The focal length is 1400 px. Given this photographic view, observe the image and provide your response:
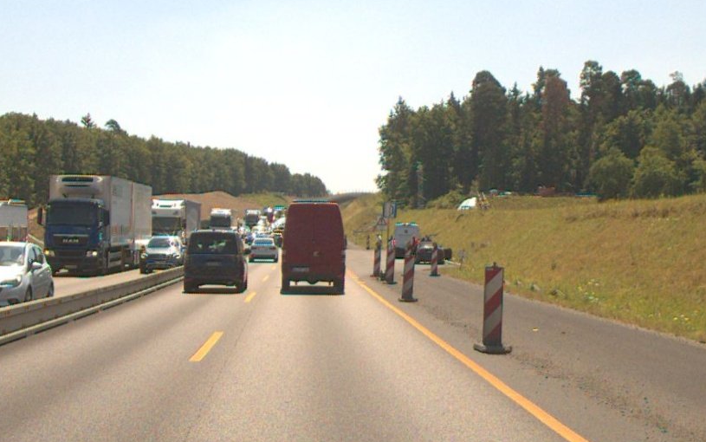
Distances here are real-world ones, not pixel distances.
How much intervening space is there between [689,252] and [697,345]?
796 inches

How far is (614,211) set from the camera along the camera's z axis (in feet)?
203

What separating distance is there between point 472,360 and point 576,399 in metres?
4.68

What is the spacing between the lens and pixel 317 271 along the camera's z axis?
41701mm

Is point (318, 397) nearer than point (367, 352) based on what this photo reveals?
Yes

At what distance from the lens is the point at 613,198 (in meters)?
62.9

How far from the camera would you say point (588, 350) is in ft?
68.4

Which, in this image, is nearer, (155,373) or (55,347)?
(155,373)

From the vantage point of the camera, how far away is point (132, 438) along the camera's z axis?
36.2 feet

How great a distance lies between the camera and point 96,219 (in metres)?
57.7

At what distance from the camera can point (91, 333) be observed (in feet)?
79.0

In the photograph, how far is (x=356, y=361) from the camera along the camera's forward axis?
725 inches

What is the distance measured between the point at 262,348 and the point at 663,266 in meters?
25.2

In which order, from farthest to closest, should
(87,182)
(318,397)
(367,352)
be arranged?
(87,182) → (367,352) → (318,397)

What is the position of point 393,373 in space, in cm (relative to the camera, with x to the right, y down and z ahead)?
(49, 176, 1692)

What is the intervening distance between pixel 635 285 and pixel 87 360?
27.5 m

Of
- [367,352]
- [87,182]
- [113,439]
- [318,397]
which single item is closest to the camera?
[113,439]

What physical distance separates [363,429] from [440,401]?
2545 mm

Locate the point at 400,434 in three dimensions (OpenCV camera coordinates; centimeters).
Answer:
(39, 167, 1145)

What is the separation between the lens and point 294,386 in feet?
49.7

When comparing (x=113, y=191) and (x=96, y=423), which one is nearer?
(x=96, y=423)

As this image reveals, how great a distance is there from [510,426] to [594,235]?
48.9 metres

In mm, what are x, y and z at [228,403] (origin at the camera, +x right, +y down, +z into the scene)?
(-1210, 1688, 13516)
